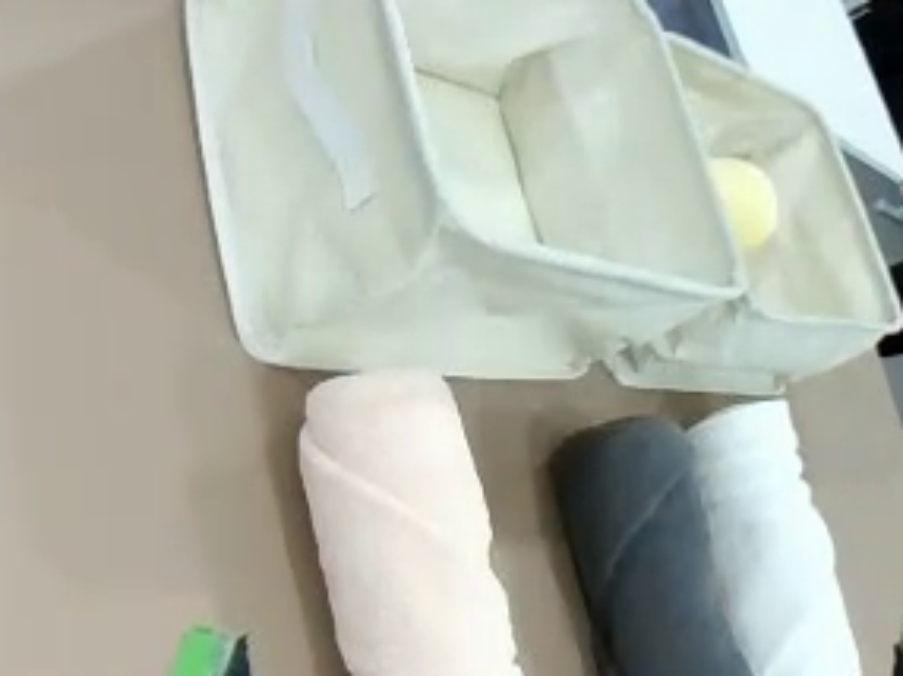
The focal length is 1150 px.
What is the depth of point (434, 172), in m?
0.463
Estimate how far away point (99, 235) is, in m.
0.480
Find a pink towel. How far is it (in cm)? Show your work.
Position in the image: (389, 475)
Opposite edges: (339, 631), (502, 594)
Size in pixels = √((502 - 339)² + (631 - 594)²) = 167 px
Real size ≈ 7.4 cm
Distance = focal length · real size / size in pixels = 1150 · 7.4 / 167 = 51.0 cm
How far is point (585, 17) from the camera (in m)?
0.722
